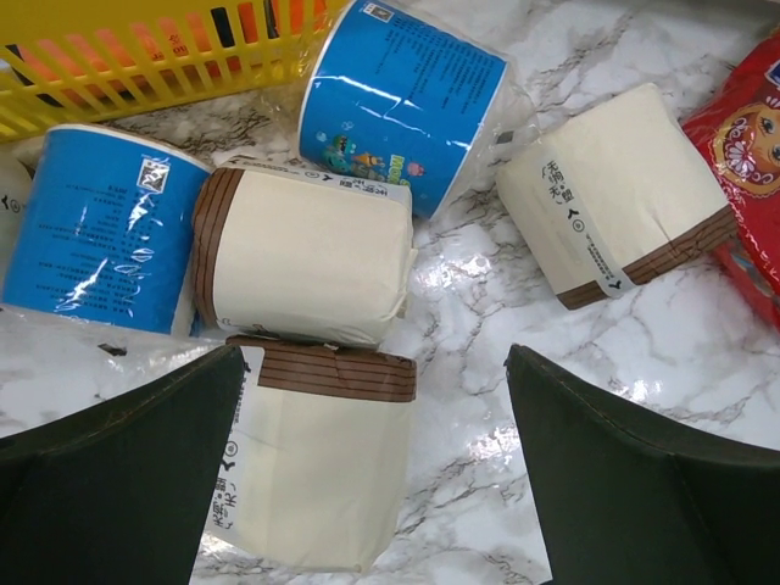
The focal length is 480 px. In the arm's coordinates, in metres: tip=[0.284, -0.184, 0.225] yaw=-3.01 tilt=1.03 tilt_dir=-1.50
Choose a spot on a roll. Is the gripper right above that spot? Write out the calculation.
Roll: pixel (305, 255)
Where the gripper would land: (359, 364)
Error right in the image ≈ -0.029 m
Error up in the image ≈ 0.055 m
Image right, in the arm's axes = (cos(yaw), sin(yaw)) = (cos(-3.01), sin(-3.01)) = (-0.991, -0.131)
Image up, in the arm's axes = (-sin(yaw), cos(yaw)) = (0.131, -0.991)
Move = error right × image right + error up × image up = -0.029 × (-0.991, -0.131) + 0.055 × (0.131, -0.991) = (0.036, -0.051) m
Target = tip + move = (0.284, -0.184) + (0.036, -0.051) = (0.320, -0.235) m
Length of the move = √(0.036² + (-0.051)²) = 0.062 m
Lined up (within 0.02 m)? 0.062 ≥ 0.02, so no
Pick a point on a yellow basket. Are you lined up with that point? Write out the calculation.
Yellow basket: pixel (85, 60)
Where the gripper would land: (359, 364)
Error right in the image ≈ -0.160 m
Error up in the image ≈ 0.173 m
Image right, in the arm's axes = (cos(yaw), sin(yaw)) = (cos(-3.01), sin(-3.01)) = (-0.991, -0.131)
Image up, in the arm's axes = (-sin(yaw), cos(yaw)) = (0.131, -0.991)
Move = error right × image right + error up × image up = -0.160 × (-0.991, -0.131) + 0.173 × (0.131, -0.991) = (0.181, -0.150) m
Target = tip + move = (0.284, -0.184) + (0.181, -0.150) = (0.465, -0.334) m
Length of the move = √(0.181² + (-0.150)²) = 0.235 m
Lined up (within 0.02 m)? 0.235 ≥ 0.02, so no
